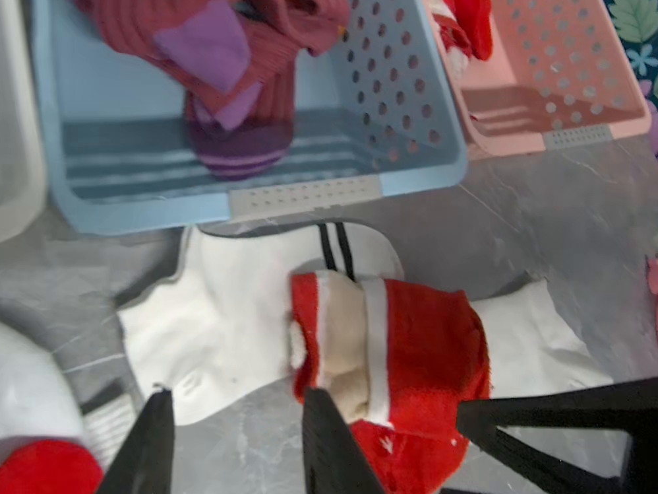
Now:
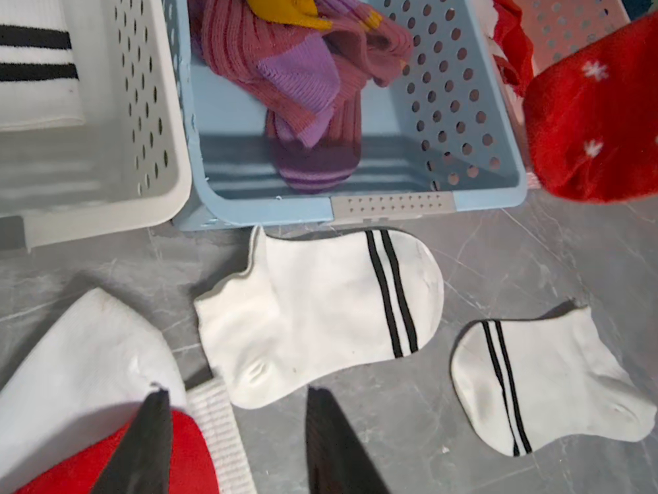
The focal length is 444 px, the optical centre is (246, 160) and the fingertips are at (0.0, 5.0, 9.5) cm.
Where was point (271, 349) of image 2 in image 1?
[207, 359]
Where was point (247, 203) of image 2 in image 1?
[120, 205]
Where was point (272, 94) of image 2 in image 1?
[186, 71]
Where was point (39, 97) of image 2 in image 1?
out of view
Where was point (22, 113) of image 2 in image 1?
out of view
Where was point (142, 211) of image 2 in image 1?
out of view
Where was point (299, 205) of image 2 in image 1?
[190, 202]
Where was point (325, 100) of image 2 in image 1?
[232, 76]
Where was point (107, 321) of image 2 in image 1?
out of view
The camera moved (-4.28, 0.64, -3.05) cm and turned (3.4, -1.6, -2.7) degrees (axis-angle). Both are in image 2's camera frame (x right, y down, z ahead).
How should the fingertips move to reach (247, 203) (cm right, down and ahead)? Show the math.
Match in image 1: (120, 205)
Lens distortion: small
With the camera's turn undone = (120, 205) rotated by (-3.4, 1.6, 2.7) degrees = (130, 226)
Disparity in x = 130 - 247 = -117 px
Pixels from centre = 130 - 246 = -116 px
Depth = (focal length * move right - pixels from centre * move ahead) / disparity = (444 * (-4.28) - (-116) * (-3.05)) / (-117) = (-1900.32 - 353.8) / (-117) = -2254.12 / (-117) = 19.3 cm
Right of the camera = (x - centre x) * depth / focal length = (247 - 246) * 19.3 / 444 = 0.0 cm
Down from the camera = (y - centre y) * depth / focal length = (203 - 160) * 19.3 / 444 = 1.9 cm
From the fingertips = (right, down, depth) - fingertips = (0.0, 1.9, 19.3) - (0.0, 5.0, 9.5) = (0.0, -3.1, 9.8) cm
Between the fingers? no
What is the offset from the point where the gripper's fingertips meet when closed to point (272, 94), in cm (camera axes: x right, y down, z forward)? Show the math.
Match in image 1: (186, 71)
Lens distortion: small
With the camera's turn undone = (186, 71) rotated by (-3.4, 1.6, 2.7) degrees = (203, 96)
Disparity in x = 203 - 272 = -69 px
Pixels from centre = 203 - 246 = -43 px
Depth = (focal length * move right - pixels from centre * move ahead) / disparity = (444 * (-4.28) - (-43) * (-3.05)) / (-69) = (-1900.32 - 131.15) / (-69) = -2031.47 / (-69) = 29.4 cm
Right of the camera ~ 1.7 cm
Down from the camera ~ -4.1 cm
From the fingertips = (right, down, depth) - fingertips = (1.7, -4.1, 29.4) - (0.0, 5.0, 9.5) = (1.7, -9.1, 19.9) cm
Between the fingers? no
